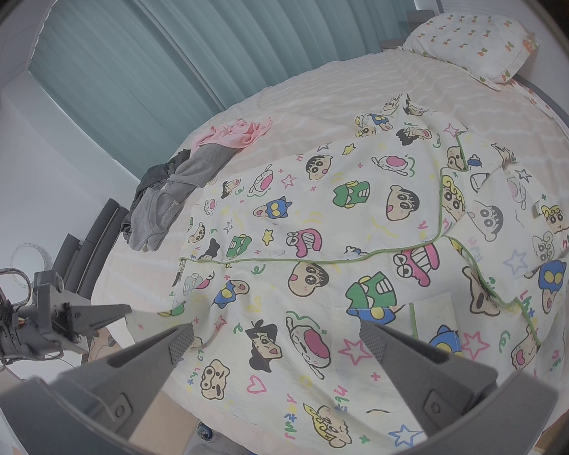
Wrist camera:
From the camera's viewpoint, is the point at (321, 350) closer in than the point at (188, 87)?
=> Yes
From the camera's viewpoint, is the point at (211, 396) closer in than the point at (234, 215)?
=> Yes
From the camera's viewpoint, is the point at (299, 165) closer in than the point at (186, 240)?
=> Yes
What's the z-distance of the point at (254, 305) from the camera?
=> 7.3 inches
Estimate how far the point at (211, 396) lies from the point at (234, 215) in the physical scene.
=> 10.3 inches
